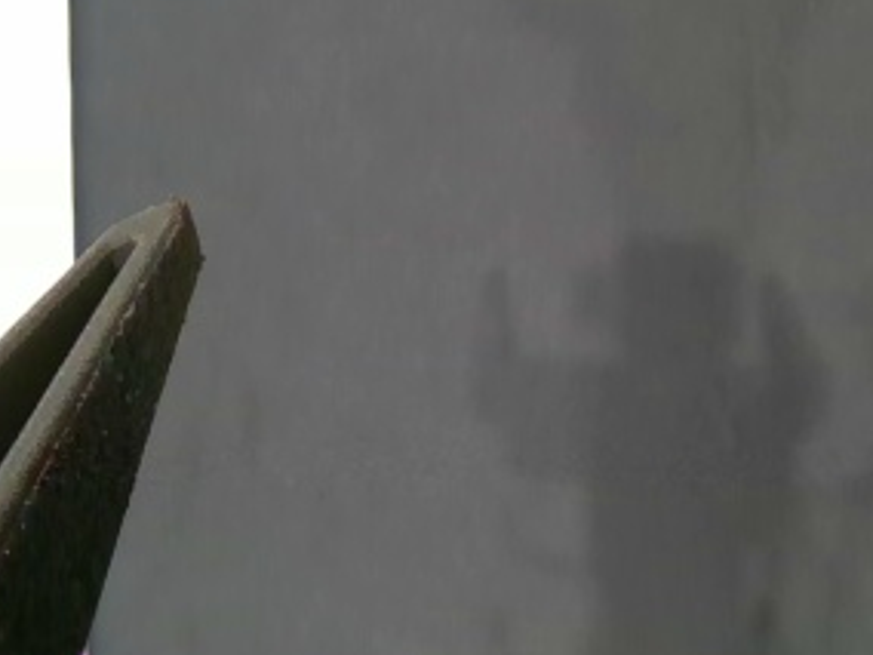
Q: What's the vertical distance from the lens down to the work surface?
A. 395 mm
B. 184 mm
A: A
